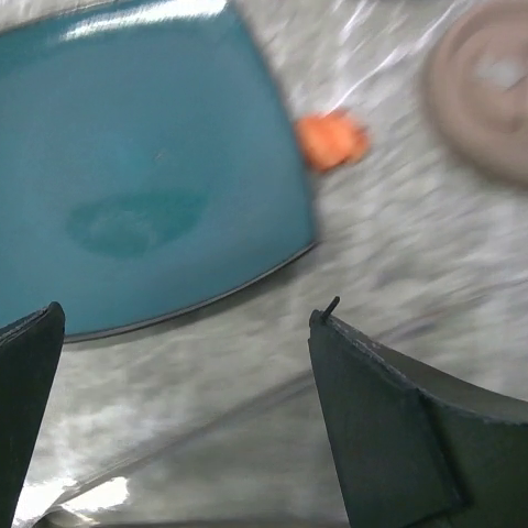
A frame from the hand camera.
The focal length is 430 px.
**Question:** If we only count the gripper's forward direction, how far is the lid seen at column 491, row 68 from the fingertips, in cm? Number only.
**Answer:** 16.2

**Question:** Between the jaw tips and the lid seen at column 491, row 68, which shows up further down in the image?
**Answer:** the jaw tips

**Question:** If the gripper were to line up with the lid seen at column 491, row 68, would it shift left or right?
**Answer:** right

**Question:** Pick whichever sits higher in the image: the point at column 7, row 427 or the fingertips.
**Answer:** the fingertips

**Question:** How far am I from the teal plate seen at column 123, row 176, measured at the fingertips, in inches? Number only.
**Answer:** 4.4

